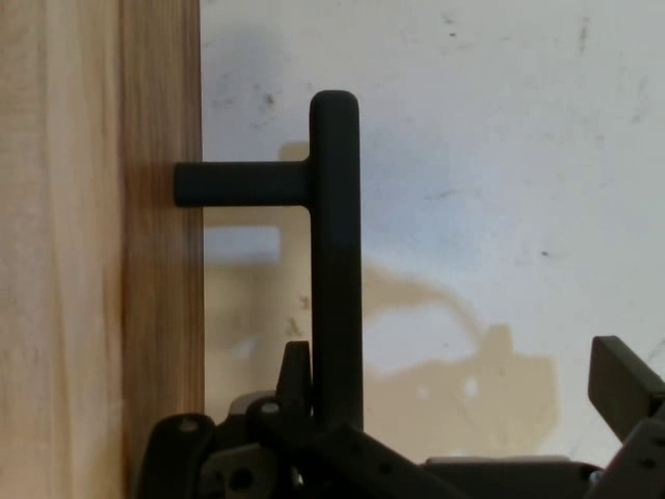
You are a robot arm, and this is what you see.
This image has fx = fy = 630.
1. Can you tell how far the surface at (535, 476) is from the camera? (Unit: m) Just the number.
0.109
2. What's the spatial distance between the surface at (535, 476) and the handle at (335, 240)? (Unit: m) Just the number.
0.096
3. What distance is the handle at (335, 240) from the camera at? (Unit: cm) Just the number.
18.8
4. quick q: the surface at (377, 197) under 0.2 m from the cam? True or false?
False
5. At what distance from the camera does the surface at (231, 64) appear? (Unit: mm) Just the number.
258
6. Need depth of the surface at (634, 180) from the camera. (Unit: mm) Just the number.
262
